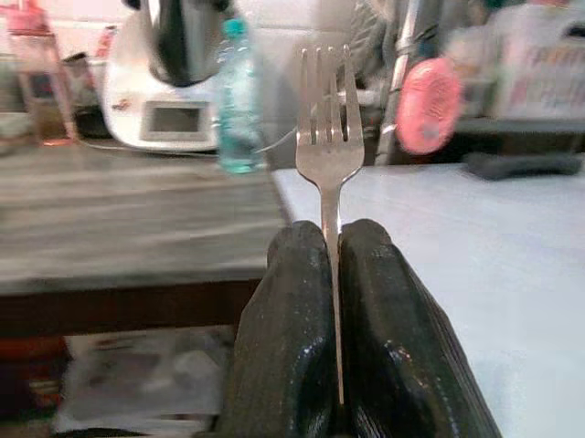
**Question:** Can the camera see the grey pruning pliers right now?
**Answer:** No

**Question:** Is the silver fork more in the foreground than the surface at (494,116)?
**Answer:** Yes

